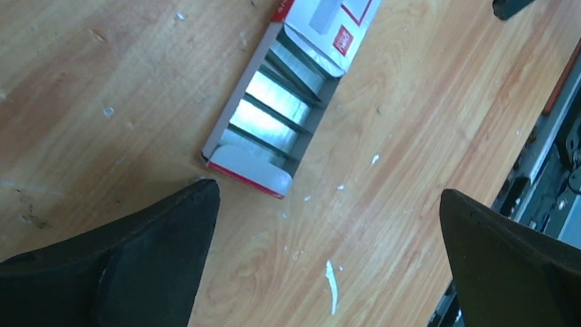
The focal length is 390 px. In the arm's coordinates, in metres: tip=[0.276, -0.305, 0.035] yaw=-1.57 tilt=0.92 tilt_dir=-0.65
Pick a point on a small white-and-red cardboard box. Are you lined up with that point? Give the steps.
Small white-and-red cardboard box: at (258, 139)
Spot straight below the gripper: (294, 179)
Error right in the image ≈ -0.015 m
Error up in the image ≈ 0.018 m
Image right, in the arm's axes = (cos(yaw), sin(yaw)) = (cos(-1.57), sin(-1.57)) = (0.001, -1.000)
Image up, in the arm's axes = (-sin(yaw), cos(yaw)) = (1.000, 0.001)
Move = error right × image right + error up × image up = -0.015 × (0.001, -1.000) + 0.018 × (1.000, 0.001) = (0.018, 0.015) m
Goal = tip + move = (0.276, -0.305) + (0.018, 0.015) = (0.294, -0.290) m
Distance to move = √(0.018² + 0.015²) = 0.023 m
Lined up (within 0.02 m)? 0.023 ≥ 0.02, so no
